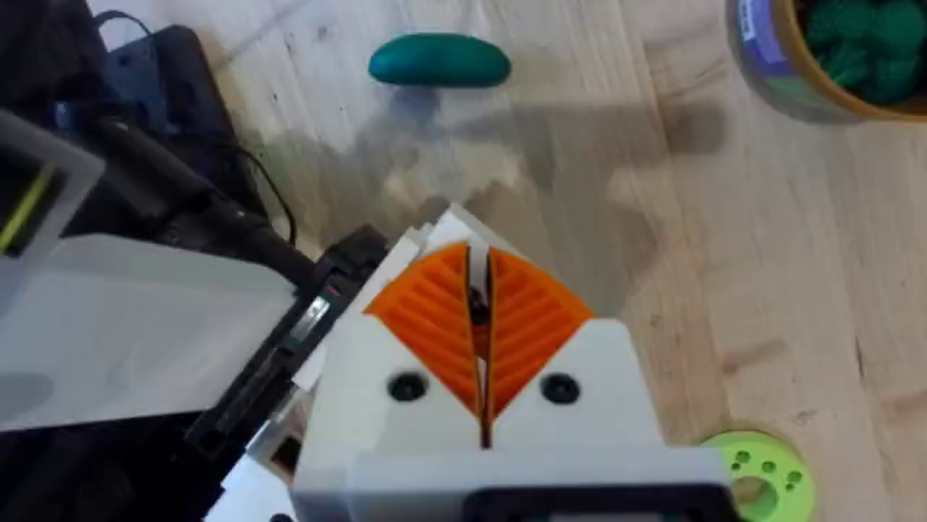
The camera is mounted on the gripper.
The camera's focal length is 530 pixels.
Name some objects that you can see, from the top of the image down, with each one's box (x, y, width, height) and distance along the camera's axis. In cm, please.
green oblong object: [368, 33, 143, 54], 33.4 cm
green oblong object: [818, 41, 53, 46], 28.8 cm
green oblong object: [857, 54, 66, 50], 28.1 cm
lime green plastic disc: [704, 431, 111, 91], 37.4 cm

